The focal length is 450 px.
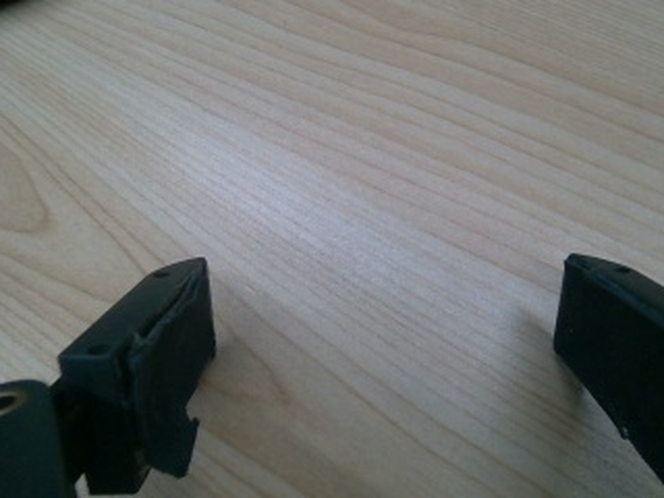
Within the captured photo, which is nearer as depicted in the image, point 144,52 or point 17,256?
point 17,256

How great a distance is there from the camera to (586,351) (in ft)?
0.262

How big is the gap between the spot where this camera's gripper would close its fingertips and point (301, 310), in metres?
0.022

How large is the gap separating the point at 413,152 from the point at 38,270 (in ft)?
0.356

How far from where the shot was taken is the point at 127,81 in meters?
0.154

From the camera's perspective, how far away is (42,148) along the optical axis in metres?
0.141

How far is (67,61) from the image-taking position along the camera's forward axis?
0.160 metres

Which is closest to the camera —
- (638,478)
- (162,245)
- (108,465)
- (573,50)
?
(108,465)

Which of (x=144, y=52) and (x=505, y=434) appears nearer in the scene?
(x=505, y=434)

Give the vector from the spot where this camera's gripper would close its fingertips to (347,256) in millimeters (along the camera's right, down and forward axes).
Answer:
(-9, -5, 7)

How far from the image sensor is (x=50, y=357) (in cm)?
11.0

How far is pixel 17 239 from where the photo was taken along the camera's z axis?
126mm

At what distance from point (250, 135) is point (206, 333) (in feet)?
0.239

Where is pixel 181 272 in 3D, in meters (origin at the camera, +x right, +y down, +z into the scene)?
(-0.028, 0.004, 0.084)

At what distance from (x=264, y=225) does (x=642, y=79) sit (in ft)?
0.435

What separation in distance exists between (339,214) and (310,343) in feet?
0.121

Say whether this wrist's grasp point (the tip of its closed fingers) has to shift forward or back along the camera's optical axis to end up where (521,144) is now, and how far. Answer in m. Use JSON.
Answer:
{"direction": "forward", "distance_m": 0.022}

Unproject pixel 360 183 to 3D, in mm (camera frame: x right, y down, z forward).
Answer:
(8, -19, 130)

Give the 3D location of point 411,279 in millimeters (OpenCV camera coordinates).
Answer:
(20, 8, 115)

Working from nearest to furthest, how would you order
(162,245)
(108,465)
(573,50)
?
(108,465)
(162,245)
(573,50)

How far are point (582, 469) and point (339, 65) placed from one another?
135 mm

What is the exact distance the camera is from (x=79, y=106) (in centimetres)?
14.9

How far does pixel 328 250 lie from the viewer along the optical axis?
0.120 meters

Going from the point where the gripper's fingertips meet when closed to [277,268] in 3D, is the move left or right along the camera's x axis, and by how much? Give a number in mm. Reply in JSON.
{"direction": "left", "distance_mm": 27}

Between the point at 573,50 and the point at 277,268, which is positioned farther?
the point at 573,50

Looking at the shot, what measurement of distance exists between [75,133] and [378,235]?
10.1 cm

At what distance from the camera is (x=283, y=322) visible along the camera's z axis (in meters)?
0.111
